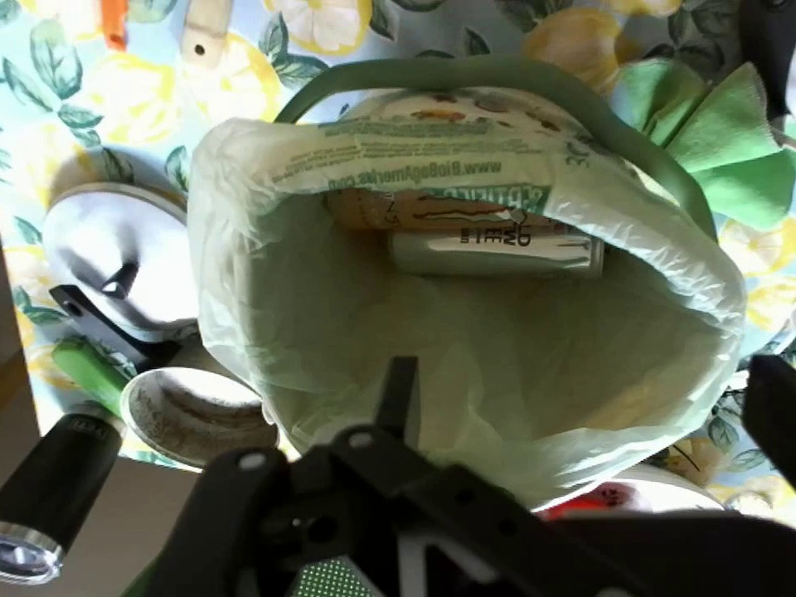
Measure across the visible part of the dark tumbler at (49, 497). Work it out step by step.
Physical span ≈ 9.1 cm
Endpoints: (14, 471), (82, 523)
Span in the image = √((82 − 14)² + (523 − 471)²) = 86 px
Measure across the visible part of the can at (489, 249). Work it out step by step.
Physical span ≈ 15.1 cm
Endpoints: (389, 248), (603, 251)
Span in the image = √((603 − 389)² + (251 − 248)²) = 214 px
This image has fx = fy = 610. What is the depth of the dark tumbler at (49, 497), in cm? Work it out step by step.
Distance from the camera = focal length × physical span / span in the image = 610 × 9.1 / 86 = 64.5 cm
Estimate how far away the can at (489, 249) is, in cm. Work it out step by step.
Distance from the camera = focal length × physical span / span in the image = 610 × 15.1 / 214 = 43.0 cm
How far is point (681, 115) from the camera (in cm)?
43.2
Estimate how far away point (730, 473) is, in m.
0.739
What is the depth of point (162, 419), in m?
0.690
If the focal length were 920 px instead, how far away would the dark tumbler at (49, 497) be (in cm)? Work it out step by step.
Distance from the camera = focal length × physical span / span in the image = 920 × 9.1 / 86 = 97.3 cm
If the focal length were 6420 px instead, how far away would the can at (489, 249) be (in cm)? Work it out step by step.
Distance from the camera = focal length × physical span / span in the image = 6420 × 15.1 / 214 = 453.0 cm
